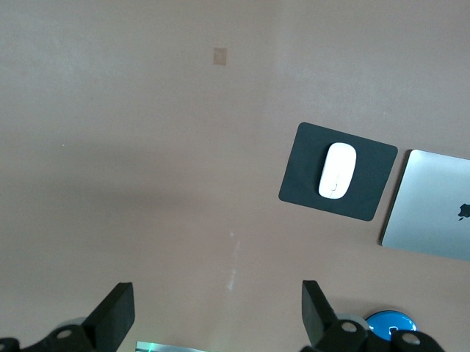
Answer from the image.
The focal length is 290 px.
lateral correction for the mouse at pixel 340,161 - Right 20.8 cm.
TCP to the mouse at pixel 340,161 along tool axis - 39.0 cm.
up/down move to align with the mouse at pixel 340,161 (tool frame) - Up 6.2 cm.
